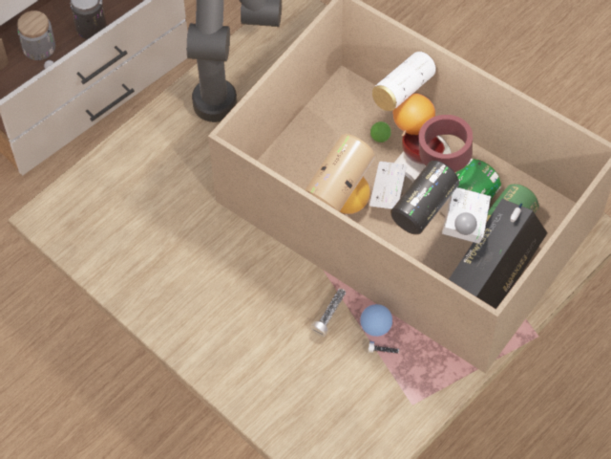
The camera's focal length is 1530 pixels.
Input: Out of the ball at <376, 320> and the surface at <24, 197>, which is closer in?
Output: The ball at <376, 320>.
Input: From the camera's point of view, is the jar at <341, 171> or the surface at <547, 375> farther away?
Output: The surface at <547, 375>.
Input: How far away does the box at <499, 253> sit from the point where this was shot? I need it in centimetres. Round it. Write numbers in words.
Output: Two hundred sixty-five centimetres.
Input: How far is the ball at <376, 320> located from the jar at <341, 171>? I need it in centimetres. Round it. Write numbers in words.
Output: Twenty-seven centimetres.
Input: Give the depth of the can at <425, 197> relative to the camera. I need it in centimetres. Round it. Write numbers in words.
Output: Two hundred sixty-one centimetres.
